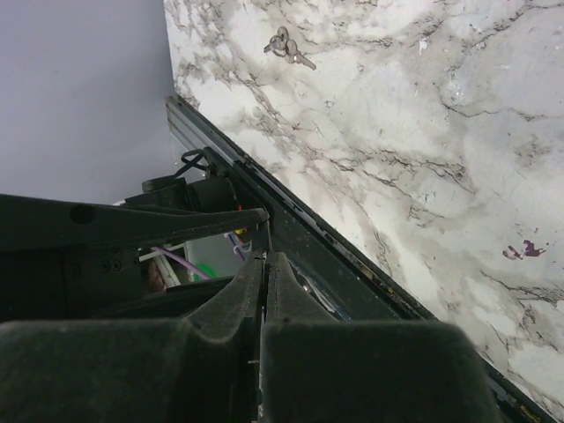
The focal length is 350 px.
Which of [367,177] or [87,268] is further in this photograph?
[367,177]

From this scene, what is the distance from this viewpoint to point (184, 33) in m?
0.500

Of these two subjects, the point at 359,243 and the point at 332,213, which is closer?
the point at 359,243

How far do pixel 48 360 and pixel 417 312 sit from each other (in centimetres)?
28.4

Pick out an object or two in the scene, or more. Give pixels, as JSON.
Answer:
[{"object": "loose key ring", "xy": [286, 44]}]

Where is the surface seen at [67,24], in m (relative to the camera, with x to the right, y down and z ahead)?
(-0.331, -0.289, 0.519)

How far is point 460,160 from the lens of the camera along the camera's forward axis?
0.206 meters

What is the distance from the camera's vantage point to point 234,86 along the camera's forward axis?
0.419 metres

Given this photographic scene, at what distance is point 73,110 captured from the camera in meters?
0.587

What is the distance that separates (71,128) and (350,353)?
0.702 metres

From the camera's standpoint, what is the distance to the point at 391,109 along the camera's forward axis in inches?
9.29

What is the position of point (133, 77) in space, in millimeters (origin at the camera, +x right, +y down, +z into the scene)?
(-270, -243, 612)

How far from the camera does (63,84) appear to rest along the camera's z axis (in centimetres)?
55.7

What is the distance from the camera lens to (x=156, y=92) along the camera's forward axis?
0.649m

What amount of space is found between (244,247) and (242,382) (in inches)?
19.38

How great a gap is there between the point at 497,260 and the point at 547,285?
27mm

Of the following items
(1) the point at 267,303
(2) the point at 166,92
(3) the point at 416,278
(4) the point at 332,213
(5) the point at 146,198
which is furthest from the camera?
(2) the point at 166,92

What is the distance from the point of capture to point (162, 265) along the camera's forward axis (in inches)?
106.93
